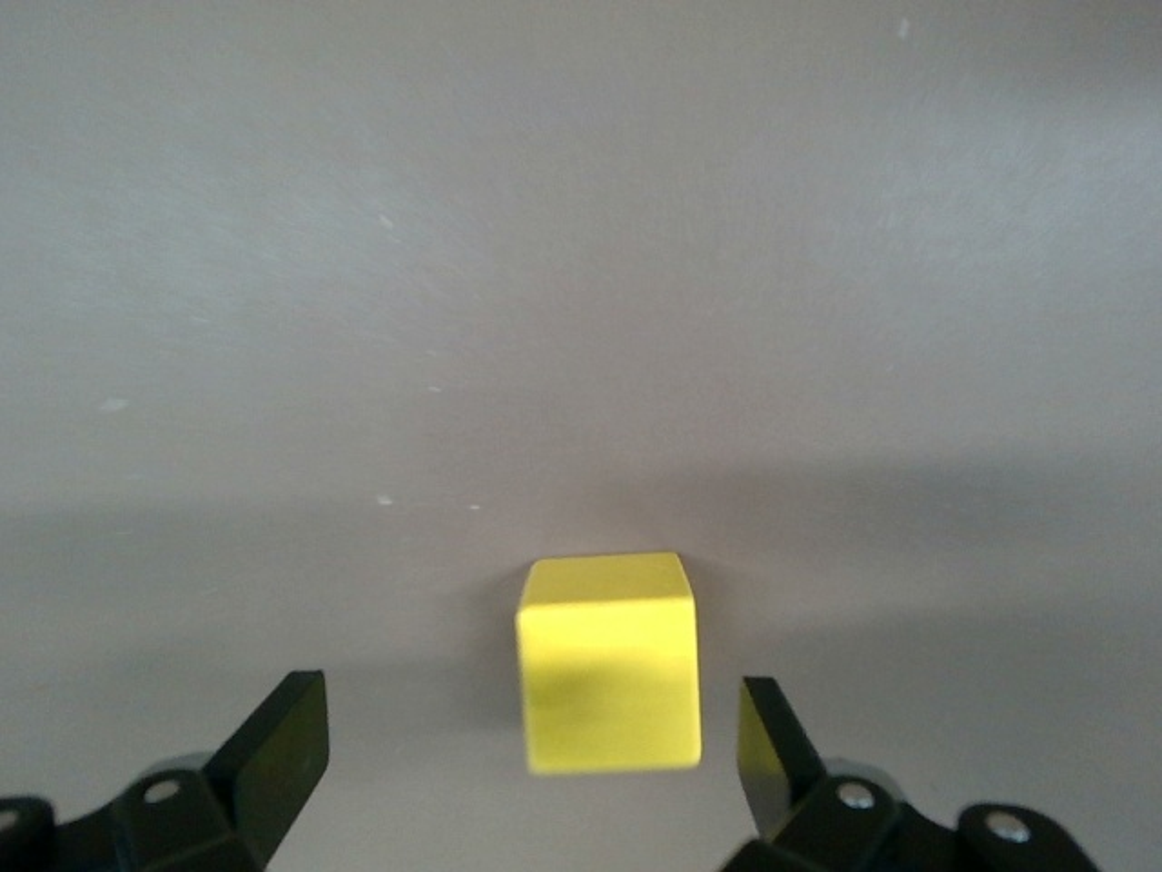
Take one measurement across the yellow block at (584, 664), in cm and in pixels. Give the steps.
Real span ≈ 4.6 cm
Endpoints: (522, 668), (696, 659)
Span in pixels = √((696 − 522)² + (668 − 659)²) = 174 px
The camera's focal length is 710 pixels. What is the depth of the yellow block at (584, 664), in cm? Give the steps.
Distance = focal length × real span / span in pixels = 710 × 4.6 / 174 = 18.8 cm
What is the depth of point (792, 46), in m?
0.22
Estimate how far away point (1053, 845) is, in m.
0.09
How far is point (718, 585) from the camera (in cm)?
23.8
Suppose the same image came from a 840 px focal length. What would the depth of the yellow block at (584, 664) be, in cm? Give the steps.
Distance = focal length × real span / span in pixels = 840 × 4.6 / 174 = 22.2 cm
